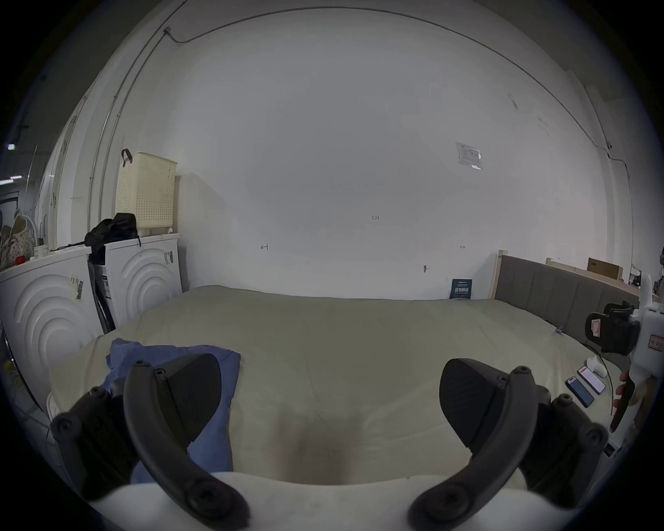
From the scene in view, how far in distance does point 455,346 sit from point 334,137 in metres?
1.202

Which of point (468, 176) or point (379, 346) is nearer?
point (379, 346)

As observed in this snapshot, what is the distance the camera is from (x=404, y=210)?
3.518 feet

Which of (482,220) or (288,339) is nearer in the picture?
(288,339)

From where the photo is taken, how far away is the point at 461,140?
3.167ft

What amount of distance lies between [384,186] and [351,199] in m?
0.213

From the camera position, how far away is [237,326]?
0.677 metres

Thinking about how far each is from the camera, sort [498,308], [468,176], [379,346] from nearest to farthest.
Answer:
[379,346] → [498,308] → [468,176]

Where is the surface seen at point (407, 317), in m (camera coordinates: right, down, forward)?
(0.349, 0.235, 0.846)

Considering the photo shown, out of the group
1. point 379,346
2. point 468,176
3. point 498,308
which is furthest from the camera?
point 468,176

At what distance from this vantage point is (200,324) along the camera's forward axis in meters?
0.644

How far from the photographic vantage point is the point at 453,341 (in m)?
0.610

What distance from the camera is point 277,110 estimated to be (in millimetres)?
946

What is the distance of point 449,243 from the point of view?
1103 mm

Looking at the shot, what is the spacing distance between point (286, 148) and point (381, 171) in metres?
0.575

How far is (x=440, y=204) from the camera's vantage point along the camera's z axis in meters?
1.060

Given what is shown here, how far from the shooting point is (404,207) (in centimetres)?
106.9

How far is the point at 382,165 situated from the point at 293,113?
63.8cm

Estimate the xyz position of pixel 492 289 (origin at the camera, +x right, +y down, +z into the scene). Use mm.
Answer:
(1152, 169, 1103)

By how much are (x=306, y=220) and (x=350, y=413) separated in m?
0.960

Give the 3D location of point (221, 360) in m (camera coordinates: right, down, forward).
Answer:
(-0.306, 0.259, 0.444)

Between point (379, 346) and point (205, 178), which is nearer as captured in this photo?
point (379, 346)

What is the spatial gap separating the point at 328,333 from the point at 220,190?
1077 millimetres
